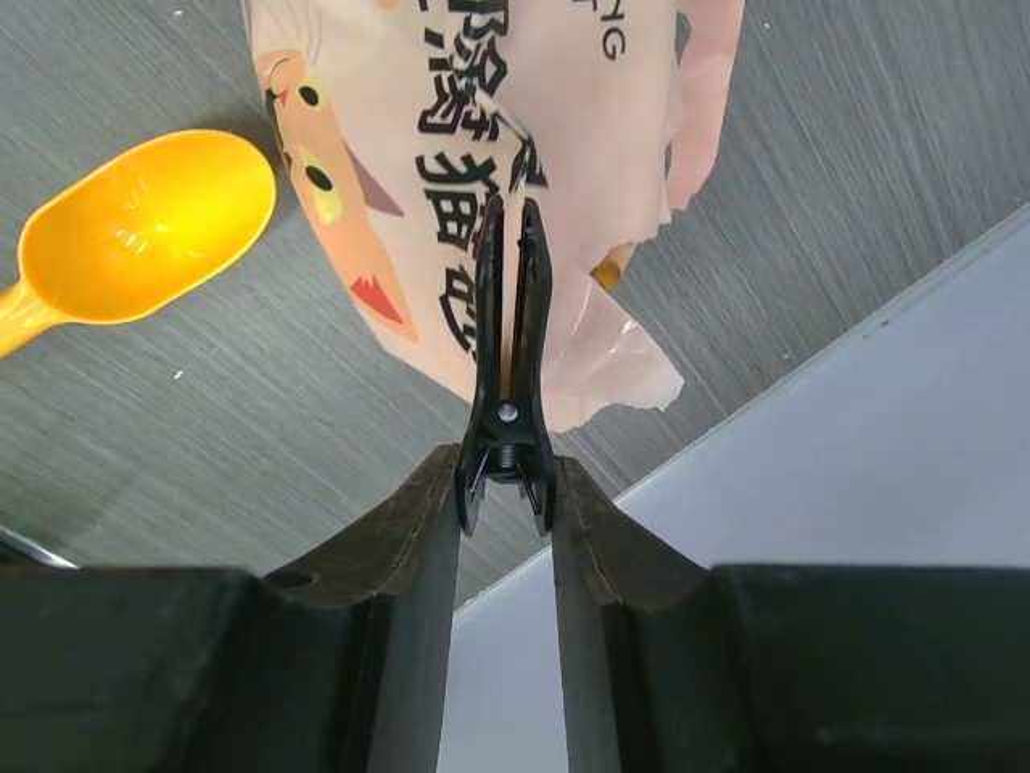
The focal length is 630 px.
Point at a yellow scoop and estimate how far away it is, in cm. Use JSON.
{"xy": [145, 229], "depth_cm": 29.6}
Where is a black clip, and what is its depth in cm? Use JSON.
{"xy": [506, 446], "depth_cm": 14.1}
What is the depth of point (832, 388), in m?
0.437
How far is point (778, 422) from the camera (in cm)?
44.4
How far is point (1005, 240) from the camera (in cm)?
41.4
